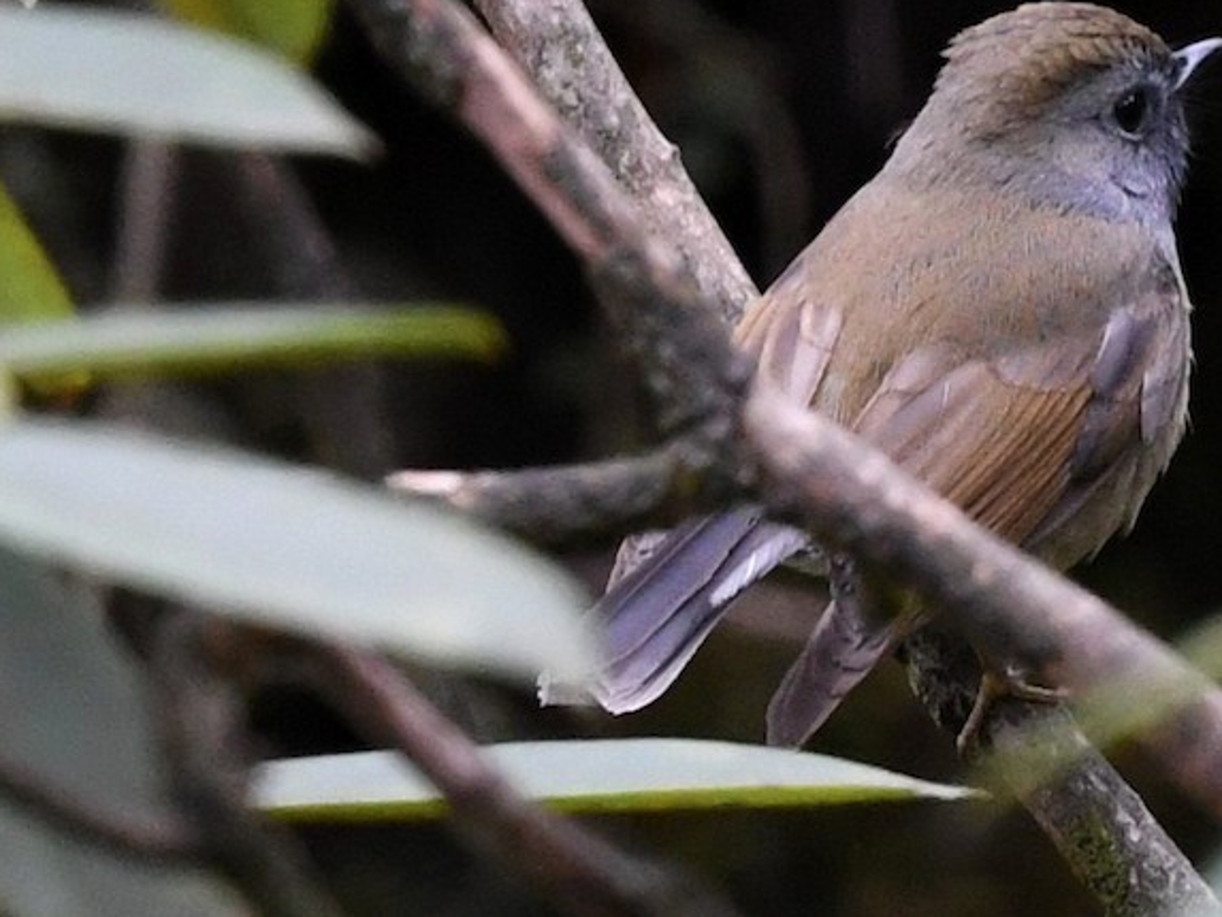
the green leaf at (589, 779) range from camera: 0.638 metres
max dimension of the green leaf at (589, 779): 0.096 metres
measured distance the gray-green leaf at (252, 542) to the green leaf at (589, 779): 0.169 metres
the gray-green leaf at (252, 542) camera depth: 0.475 metres
